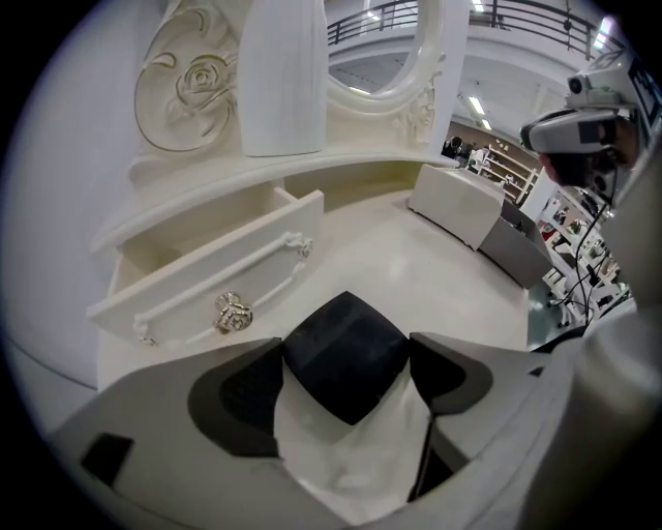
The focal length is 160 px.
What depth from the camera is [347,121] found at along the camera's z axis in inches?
8.80

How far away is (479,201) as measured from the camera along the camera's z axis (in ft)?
0.546

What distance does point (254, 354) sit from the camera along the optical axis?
0.073 m

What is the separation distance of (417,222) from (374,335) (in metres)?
0.215

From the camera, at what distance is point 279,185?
0.394ft

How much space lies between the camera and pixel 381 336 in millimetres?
91

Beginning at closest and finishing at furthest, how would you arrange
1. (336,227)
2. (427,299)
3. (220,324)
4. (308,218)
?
(220,324), (308,218), (427,299), (336,227)

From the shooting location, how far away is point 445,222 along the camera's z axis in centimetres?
22.2

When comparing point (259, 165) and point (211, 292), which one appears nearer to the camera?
point (211, 292)

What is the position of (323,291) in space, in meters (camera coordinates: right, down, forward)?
(-0.014, 0.027, 0.139)

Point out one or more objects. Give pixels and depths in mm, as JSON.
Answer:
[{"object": "box", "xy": [456, 201], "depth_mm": 194}, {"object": "black square compact", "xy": [345, 346], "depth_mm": 85}, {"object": "small drawer", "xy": [207, 280], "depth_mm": 66}]

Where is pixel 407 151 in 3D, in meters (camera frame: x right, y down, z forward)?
(0.146, -0.236, 0.279)

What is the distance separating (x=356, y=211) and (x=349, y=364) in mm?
215

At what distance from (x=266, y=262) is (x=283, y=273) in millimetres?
22

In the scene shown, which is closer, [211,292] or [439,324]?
[211,292]

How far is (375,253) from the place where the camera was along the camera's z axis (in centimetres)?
17.9

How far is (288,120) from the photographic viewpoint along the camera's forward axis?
0.107 metres

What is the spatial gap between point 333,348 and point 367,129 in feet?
1.215
